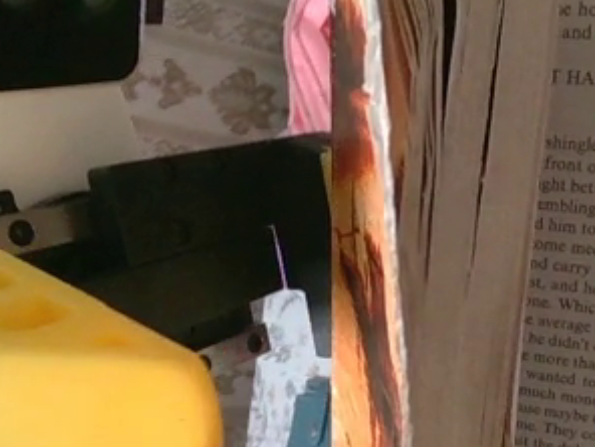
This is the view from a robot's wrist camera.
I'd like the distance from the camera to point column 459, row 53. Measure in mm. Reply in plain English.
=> The range from the camera to point column 459, row 53 is 79 mm.
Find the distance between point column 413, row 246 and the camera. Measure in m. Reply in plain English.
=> The z-distance from the camera to point column 413, row 246 is 0.080 m.
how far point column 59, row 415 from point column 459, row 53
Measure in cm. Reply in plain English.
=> Straight-line distance, point column 59, row 415 to point column 459, row 53: 6.9 cm.
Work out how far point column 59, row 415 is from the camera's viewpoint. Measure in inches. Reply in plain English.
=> In this image, the depth of point column 59, row 415 is roughly 4.2 in.
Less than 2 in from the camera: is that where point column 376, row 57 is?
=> No
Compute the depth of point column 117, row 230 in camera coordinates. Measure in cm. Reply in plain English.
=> Point column 117, row 230 lies at roughly 19.2 cm from the camera.
